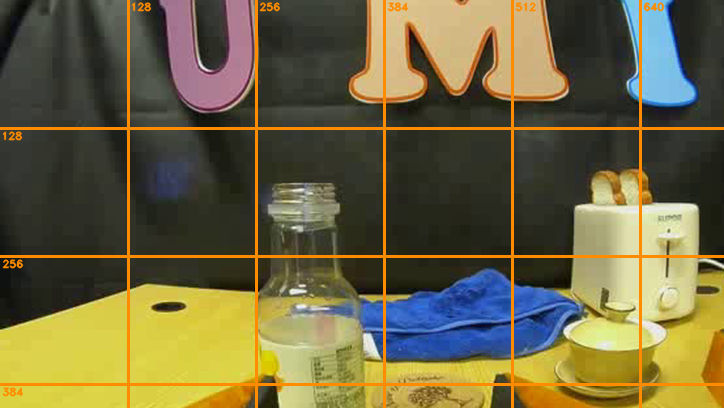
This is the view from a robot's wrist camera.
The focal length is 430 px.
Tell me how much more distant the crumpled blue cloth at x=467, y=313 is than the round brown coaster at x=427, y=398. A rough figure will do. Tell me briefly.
The crumpled blue cloth at x=467, y=313 is farther by 144 millimetres.

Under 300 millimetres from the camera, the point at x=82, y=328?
No

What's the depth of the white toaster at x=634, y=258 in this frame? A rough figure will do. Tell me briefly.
401 millimetres, roughly.

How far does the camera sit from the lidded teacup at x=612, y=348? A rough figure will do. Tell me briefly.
Depth: 268 millimetres.

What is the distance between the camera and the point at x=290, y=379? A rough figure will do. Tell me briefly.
The point at x=290, y=379 sits about 202 millimetres away.

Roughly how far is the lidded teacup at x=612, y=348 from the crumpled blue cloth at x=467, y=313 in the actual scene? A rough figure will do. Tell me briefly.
The distance is about 202 millimetres.

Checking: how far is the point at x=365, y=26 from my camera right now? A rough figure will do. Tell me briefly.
Close to 591 millimetres.

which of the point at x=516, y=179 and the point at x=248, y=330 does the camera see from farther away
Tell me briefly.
The point at x=516, y=179 is deeper.

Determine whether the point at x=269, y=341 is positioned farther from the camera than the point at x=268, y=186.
No

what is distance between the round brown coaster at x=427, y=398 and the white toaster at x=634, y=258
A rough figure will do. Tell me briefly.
Roughly 294 millimetres in a straight line.

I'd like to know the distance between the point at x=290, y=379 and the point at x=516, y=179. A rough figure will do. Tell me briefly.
Best guess: 505 millimetres.

